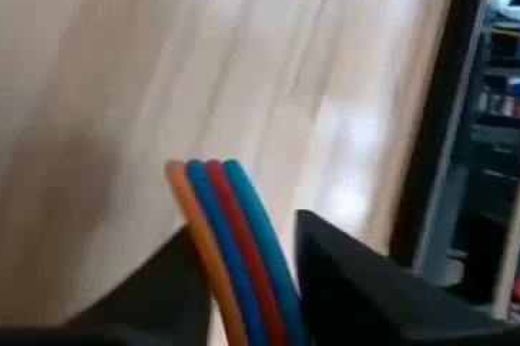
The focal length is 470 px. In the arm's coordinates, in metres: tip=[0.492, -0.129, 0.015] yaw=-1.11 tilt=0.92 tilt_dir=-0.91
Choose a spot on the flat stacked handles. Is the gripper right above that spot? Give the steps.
Flat stacked handles: at (232, 262)
Going straight down, the gripper lands at: (192, 210)
Offset right in the picture ≈ -0.025 m (measured in the arm's xy plane; from this camera angle, the point appears right of the landing spot)
Offset up in the picture ≈ 0.004 m
Picture right, in the arm's axes = (cos(yaw), sin(yaw)) = (cos(-1.11), sin(-1.11)) = (0.445, -0.896)
Picture up, in the arm's axes = (-sin(yaw), cos(yaw)) = (0.896, 0.445)
Move = offset right * picture right + offset up * picture up = -0.025 * (0.445, -0.896) + 0.004 * (0.896, 0.445) = (-0.008, 0.024) m
Goal = tip + move = (0.492, -0.129) + (-0.008, 0.024) = (0.484, -0.105) m
Length of the move = sqrt((-0.008)^2 + 0.024^2) = 0.025 m
Lined up (within 0.02 m)? 0.025 >= 0.02, so no
